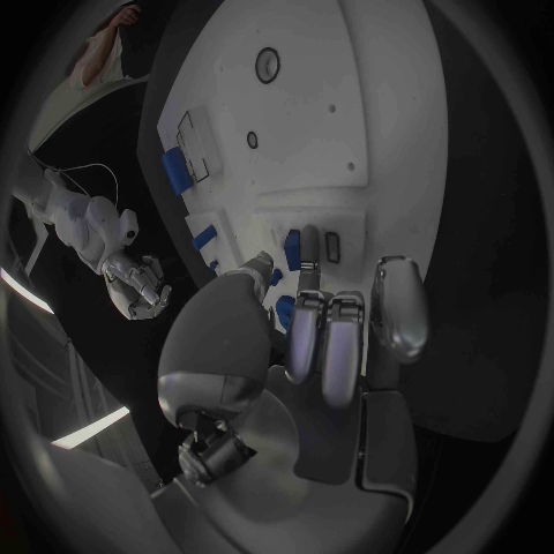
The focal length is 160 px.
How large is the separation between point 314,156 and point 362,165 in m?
0.033

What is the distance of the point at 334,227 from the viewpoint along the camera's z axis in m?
0.114

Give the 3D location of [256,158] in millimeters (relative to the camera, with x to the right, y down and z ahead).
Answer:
(-20, -83, 120)

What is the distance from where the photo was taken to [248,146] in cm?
11.8

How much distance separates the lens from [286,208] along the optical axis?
13.8 centimetres

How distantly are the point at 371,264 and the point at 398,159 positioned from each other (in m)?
0.070

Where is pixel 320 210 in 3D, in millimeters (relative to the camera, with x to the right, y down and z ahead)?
(31, -42, 116)

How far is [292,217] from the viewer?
133 mm

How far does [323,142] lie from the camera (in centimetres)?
8.4

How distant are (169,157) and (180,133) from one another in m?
0.050

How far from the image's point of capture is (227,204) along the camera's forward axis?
195 mm

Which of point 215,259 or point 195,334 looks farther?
point 215,259

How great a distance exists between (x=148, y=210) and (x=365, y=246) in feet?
2.561

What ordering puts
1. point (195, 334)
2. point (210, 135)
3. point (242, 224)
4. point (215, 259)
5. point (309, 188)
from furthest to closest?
1. point (215, 259)
2. point (242, 224)
3. point (210, 135)
4. point (309, 188)
5. point (195, 334)

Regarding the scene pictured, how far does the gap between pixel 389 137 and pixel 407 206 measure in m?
0.037

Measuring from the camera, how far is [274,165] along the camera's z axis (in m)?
0.115

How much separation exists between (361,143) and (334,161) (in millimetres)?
21

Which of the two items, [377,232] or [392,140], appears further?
[377,232]

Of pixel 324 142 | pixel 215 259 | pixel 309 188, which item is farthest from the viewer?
pixel 215 259

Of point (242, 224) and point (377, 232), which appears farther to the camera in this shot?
point (242, 224)

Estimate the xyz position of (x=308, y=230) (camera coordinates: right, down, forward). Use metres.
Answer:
(0.023, -0.031, 0.125)

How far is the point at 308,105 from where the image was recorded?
0.075 metres

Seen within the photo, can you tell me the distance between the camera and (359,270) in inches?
4.70
